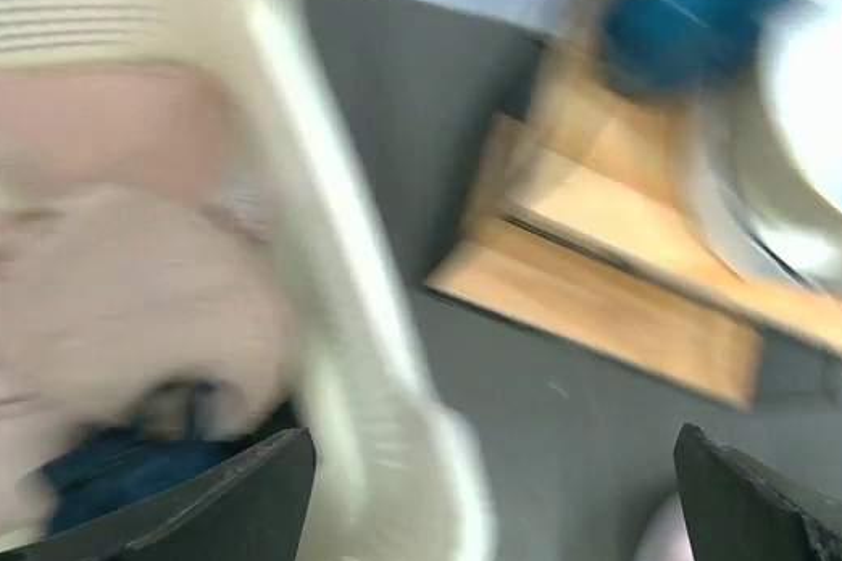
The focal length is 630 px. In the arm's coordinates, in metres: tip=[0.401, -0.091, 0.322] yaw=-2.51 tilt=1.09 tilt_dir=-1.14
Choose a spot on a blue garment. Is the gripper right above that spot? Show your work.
Blue garment: pixel (121, 466)
Going straight down, the gripper lands at: (340, 468)
Offset right in the image ≈ -0.114 m
Offset up in the image ≈ -0.002 m
Image right, in the arm's axes = (cos(yaw), sin(yaw)) = (cos(-2.51), sin(-2.51)) = (-0.807, -0.590)
Image up, in the arm's axes = (-sin(yaw), cos(yaw)) = (0.590, -0.807)
Move = offset right × image right + offset up × image up = -0.114 × (-0.807, -0.590) + (-0.002) × (0.590, -0.807) = (0.091, 0.069) m
New position = tip + move = (0.401, -0.091) + (0.091, 0.069) = (0.492, -0.022) m
Distance to move = √(0.091² + 0.069²) = 0.114 m
Lined up (within 0.02 m)? 0.114 ≥ 0.02, so no
